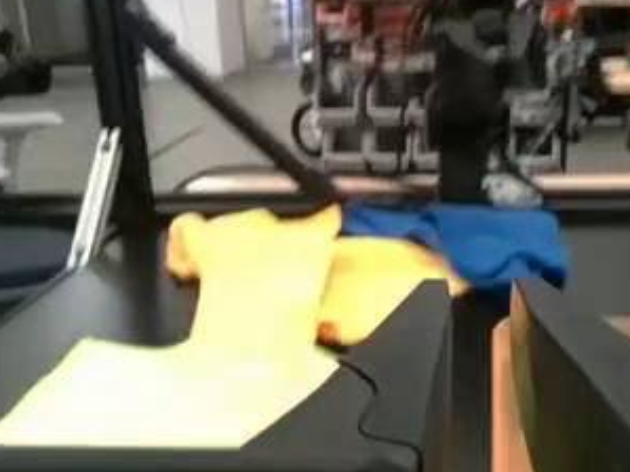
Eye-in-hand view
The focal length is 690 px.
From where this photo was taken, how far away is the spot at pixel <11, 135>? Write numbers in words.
one hundred eighty-six centimetres

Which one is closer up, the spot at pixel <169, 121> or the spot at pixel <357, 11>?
the spot at pixel <357, 11>

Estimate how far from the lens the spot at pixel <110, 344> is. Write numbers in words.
fifty centimetres

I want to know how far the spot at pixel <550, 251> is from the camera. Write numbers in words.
fifty-six centimetres

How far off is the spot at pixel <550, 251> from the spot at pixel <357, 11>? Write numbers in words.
one hundred eighty-eight centimetres

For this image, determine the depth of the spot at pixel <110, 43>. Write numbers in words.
sixty-nine centimetres

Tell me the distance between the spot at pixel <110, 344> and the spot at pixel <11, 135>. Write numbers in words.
one hundred fifty-four centimetres

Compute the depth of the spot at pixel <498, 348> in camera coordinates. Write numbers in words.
thirty-seven centimetres

